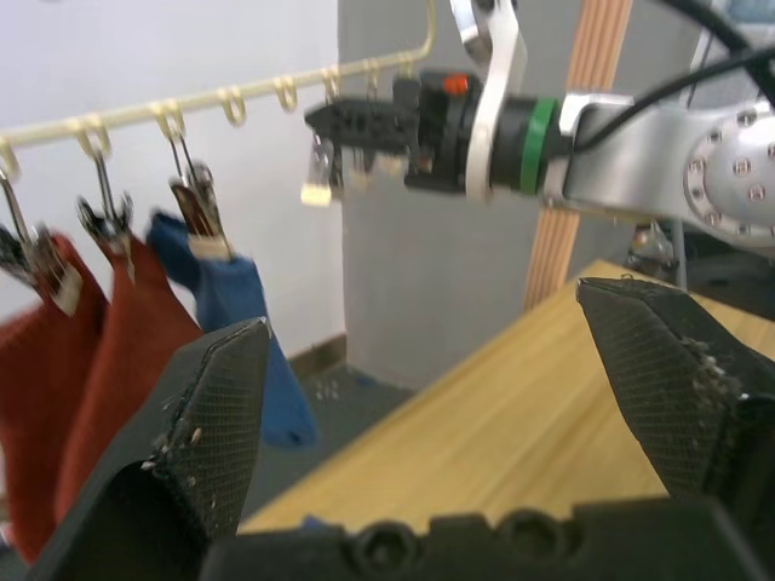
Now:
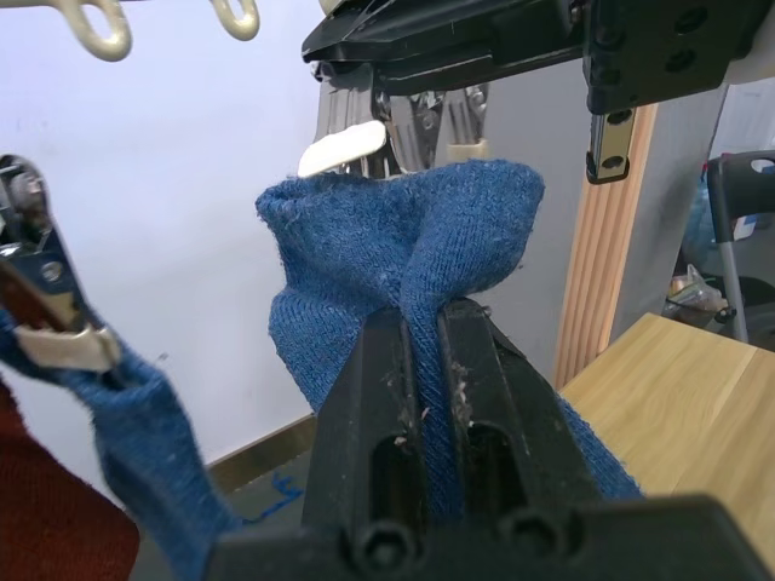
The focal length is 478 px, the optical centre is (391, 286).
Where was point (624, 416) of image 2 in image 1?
[571, 329]
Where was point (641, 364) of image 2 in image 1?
hidden
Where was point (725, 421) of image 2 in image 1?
hidden
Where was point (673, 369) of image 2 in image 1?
hidden
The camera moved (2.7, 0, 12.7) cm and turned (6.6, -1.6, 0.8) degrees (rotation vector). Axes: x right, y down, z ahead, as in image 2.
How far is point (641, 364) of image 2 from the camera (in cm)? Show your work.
Match in image 1: hidden, so can't triangulate
Depth by eye: about 41.9 cm
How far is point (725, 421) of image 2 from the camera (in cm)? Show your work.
Match in image 1: hidden, so can't triangulate
Depth by eye: about 34.9 cm
